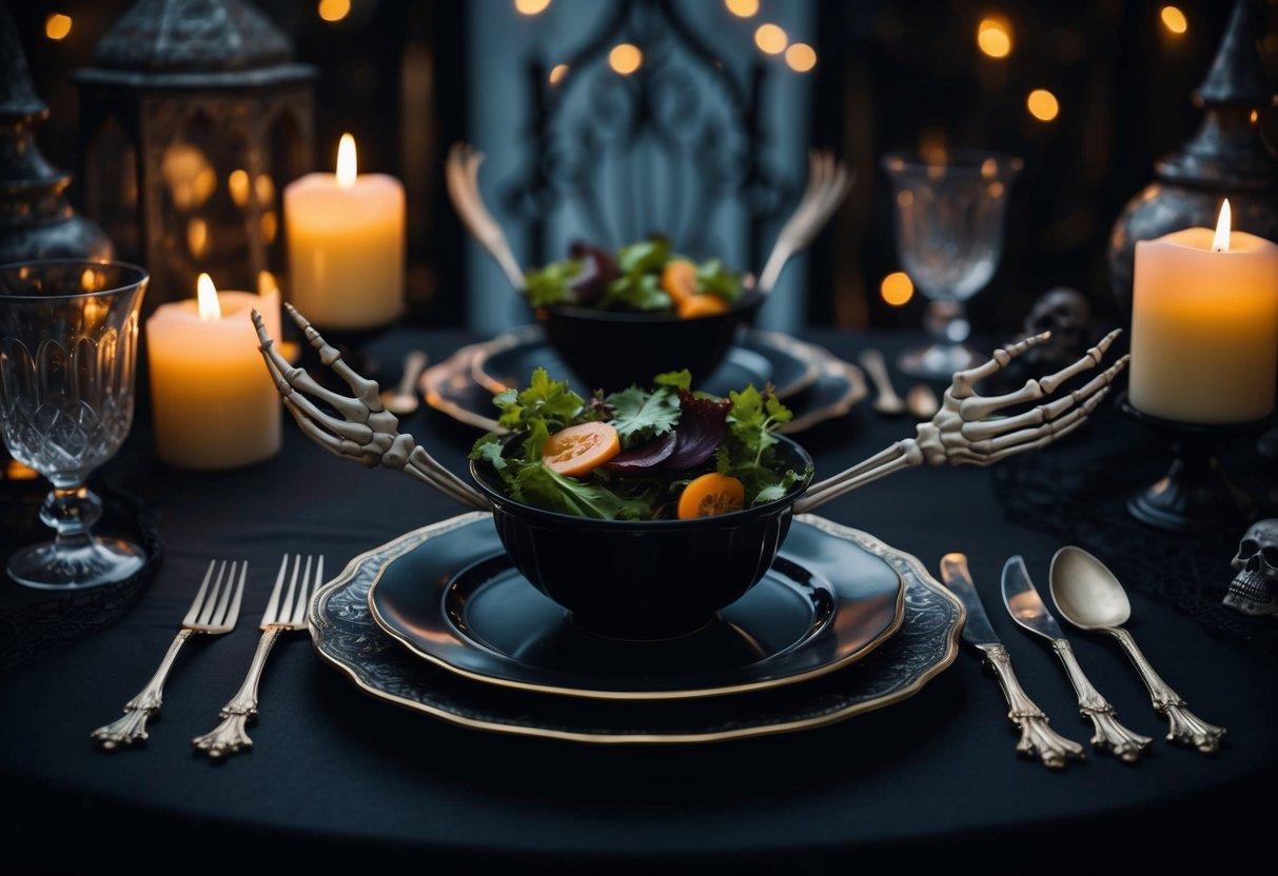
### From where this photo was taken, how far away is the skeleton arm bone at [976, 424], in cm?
approx. 110 centimeters

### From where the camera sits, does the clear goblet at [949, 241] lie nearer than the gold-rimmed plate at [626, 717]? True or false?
false

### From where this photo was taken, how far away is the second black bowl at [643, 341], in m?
approx. 1.41 meters

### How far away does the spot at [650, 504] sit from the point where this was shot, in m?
approx. 1.09 meters

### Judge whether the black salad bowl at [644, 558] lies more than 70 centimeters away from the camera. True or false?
true

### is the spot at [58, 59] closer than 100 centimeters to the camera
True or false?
false

